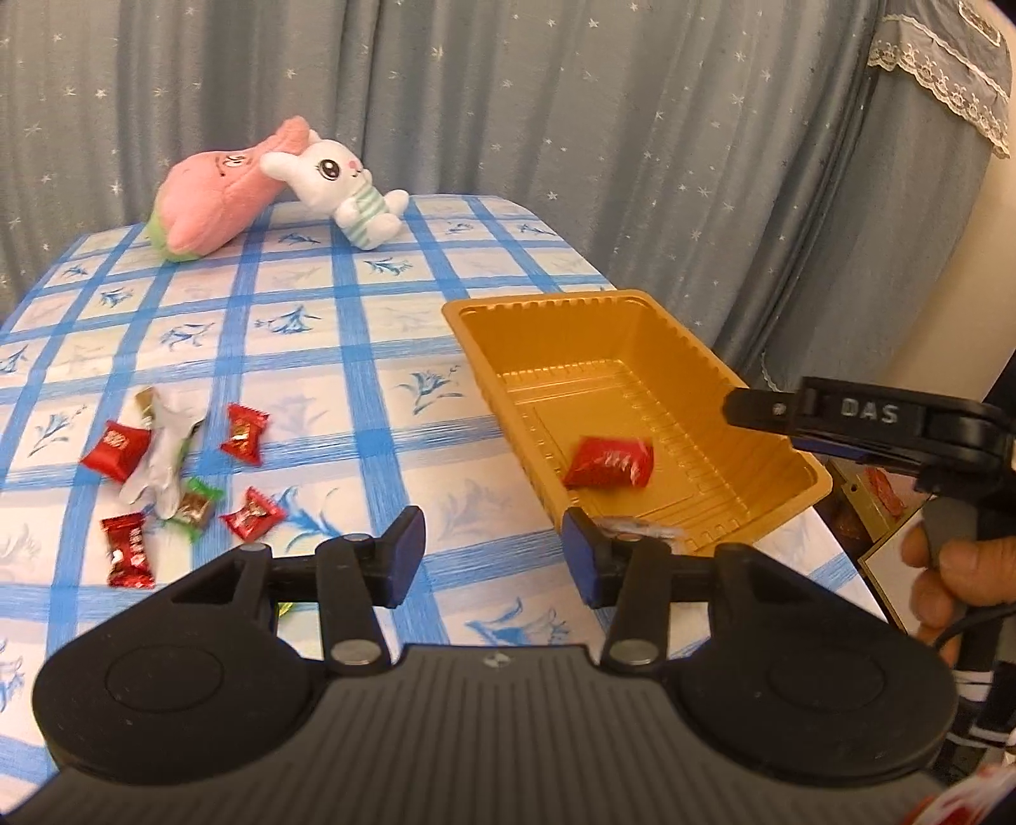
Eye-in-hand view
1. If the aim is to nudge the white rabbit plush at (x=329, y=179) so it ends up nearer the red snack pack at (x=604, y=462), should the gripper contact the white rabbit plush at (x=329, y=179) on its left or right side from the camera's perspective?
left
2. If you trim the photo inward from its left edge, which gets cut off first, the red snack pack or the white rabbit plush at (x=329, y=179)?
the white rabbit plush
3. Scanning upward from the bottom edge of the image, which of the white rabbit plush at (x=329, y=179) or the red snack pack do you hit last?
the white rabbit plush
